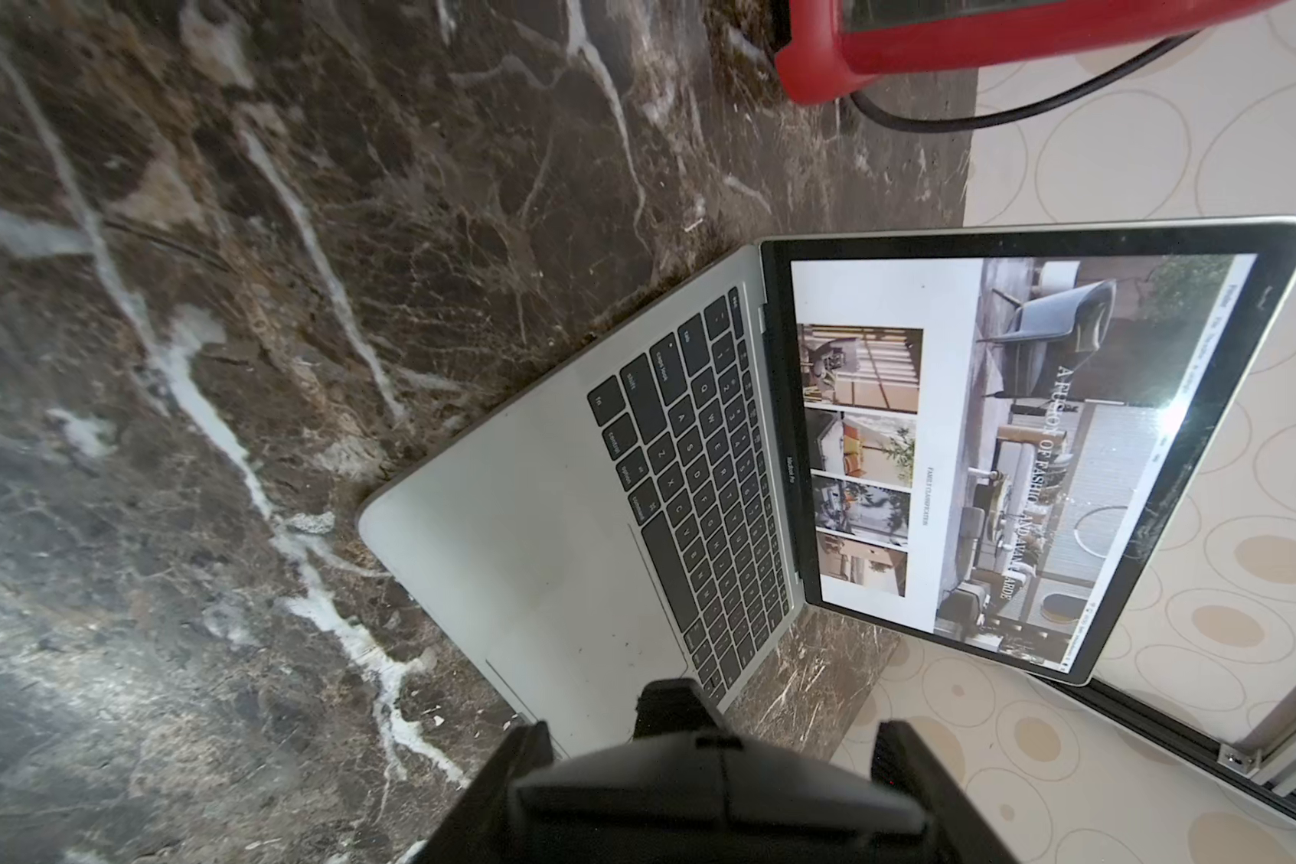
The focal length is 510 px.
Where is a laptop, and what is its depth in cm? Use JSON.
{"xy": [897, 428], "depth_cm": 29.7}
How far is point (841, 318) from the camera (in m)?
0.27
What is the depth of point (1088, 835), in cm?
65.8
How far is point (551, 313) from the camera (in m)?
0.20
